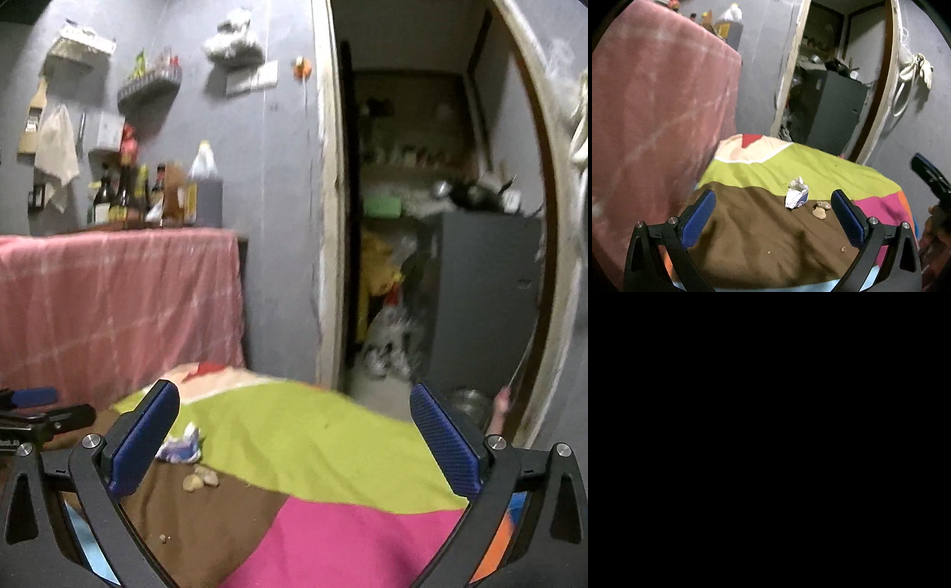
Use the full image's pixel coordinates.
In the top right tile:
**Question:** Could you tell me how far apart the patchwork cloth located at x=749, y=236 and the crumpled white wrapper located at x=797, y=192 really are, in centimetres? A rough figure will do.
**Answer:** 9 cm

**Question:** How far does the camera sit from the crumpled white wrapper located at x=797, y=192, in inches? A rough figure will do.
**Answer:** 8 in

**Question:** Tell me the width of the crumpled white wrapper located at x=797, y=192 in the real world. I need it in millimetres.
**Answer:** 32 mm

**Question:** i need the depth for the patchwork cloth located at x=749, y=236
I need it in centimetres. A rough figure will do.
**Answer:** 13 cm

